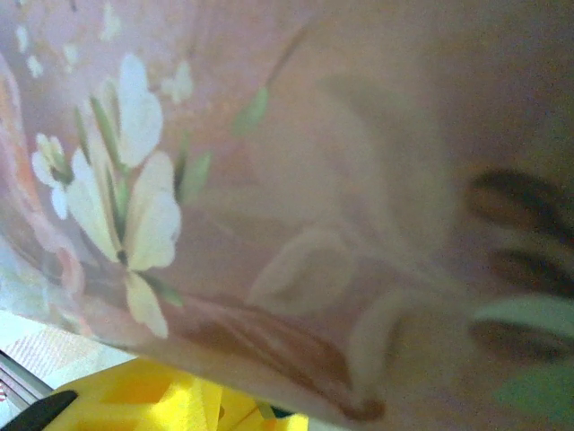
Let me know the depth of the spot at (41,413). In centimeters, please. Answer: About 5.8 cm from the camera.
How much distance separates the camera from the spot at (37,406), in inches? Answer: That's 2.3 in.
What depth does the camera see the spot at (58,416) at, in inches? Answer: The camera is 2.2 in from the spot at (58,416).
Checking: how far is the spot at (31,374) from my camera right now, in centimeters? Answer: Maybe 45.9 cm.
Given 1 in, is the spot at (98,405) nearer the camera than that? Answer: no
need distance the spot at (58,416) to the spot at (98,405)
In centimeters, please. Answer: About 0.6 cm.
